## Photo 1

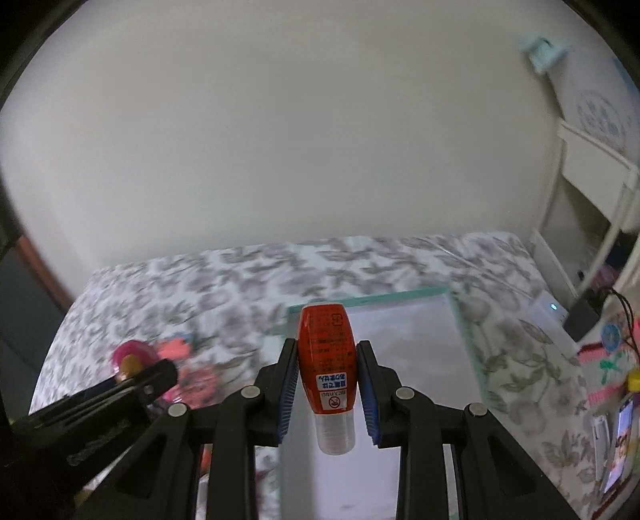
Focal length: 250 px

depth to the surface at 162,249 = 55.4 cm.
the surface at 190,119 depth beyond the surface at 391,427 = 27.5 cm.
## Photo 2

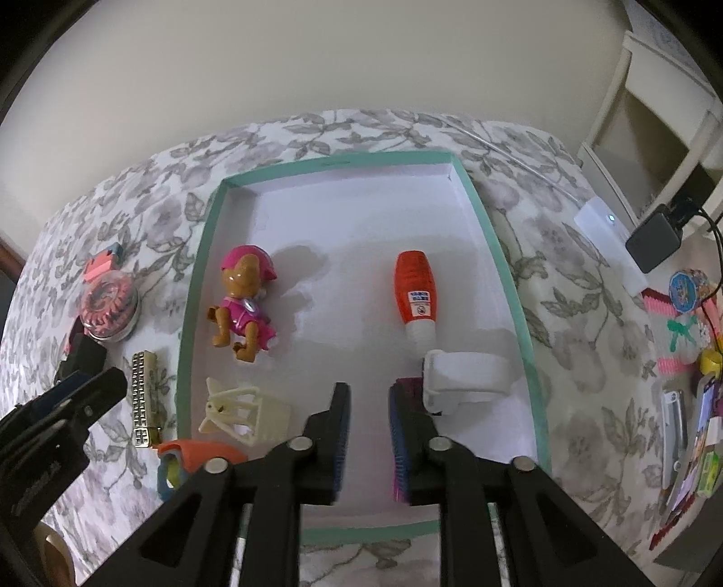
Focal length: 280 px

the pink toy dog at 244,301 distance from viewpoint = 17.1 cm.
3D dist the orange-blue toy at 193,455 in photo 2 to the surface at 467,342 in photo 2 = 18.2 cm.
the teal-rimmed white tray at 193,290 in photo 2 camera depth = 18.0 cm.
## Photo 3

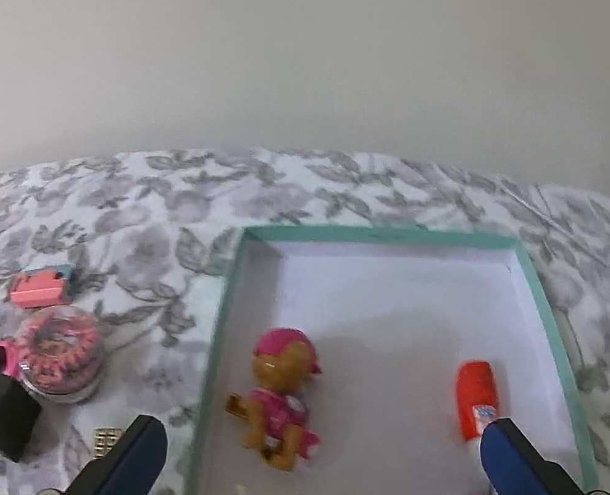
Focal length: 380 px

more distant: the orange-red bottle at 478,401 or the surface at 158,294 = The surface at 158,294.
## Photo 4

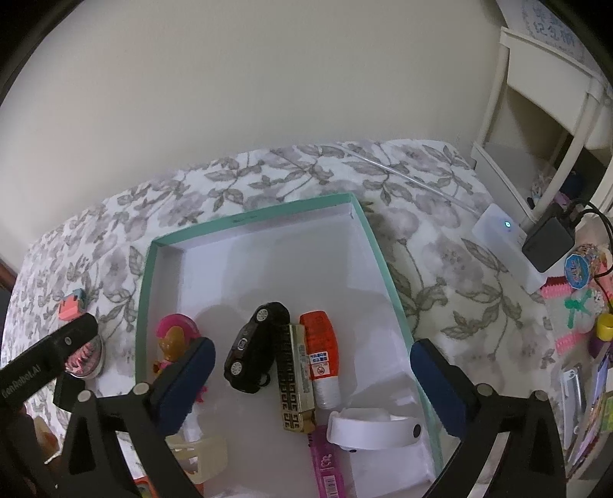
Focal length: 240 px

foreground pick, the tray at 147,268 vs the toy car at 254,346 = The toy car.
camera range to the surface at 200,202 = 29.1 cm.
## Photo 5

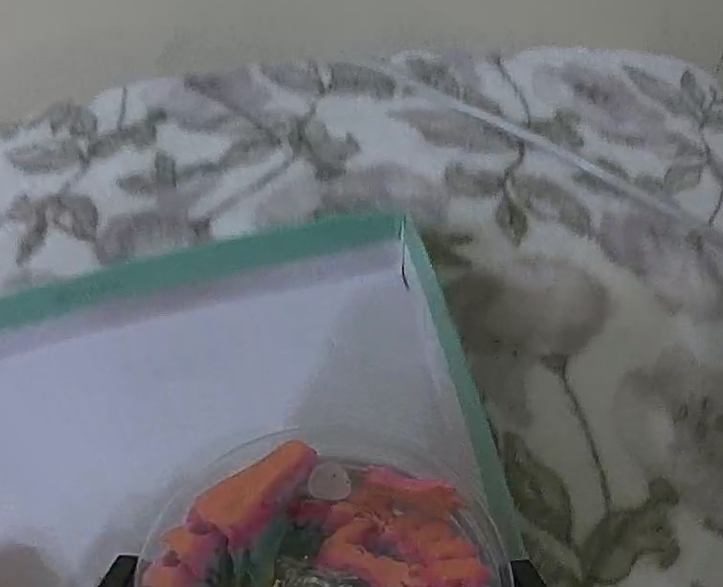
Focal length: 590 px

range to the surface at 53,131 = 29.4 cm.
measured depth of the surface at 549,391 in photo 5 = 19.2 cm.
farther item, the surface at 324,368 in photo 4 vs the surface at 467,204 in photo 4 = The surface at 467,204 in photo 4.
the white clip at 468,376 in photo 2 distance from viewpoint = 13.0 cm.
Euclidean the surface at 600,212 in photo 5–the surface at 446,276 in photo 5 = 8.2 cm.
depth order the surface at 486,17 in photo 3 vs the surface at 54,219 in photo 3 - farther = The surface at 54,219 in photo 3.
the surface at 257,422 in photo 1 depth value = 6.7 cm.
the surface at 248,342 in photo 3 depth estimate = 25.4 cm.
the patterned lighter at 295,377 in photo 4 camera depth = 15.1 cm.
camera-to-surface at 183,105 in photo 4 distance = 26.6 cm.
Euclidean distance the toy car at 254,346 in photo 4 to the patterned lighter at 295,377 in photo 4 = 3.6 cm.
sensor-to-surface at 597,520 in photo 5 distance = 16.4 cm.
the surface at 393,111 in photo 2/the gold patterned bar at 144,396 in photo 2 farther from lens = The surface at 393,111 in photo 2.
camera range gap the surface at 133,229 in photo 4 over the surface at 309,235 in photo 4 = 4.0 cm.
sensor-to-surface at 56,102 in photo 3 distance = 46.9 cm.
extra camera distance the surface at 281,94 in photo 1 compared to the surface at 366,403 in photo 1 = 23.0 cm.
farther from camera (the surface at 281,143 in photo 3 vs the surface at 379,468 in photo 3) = The surface at 281,143 in photo 3.
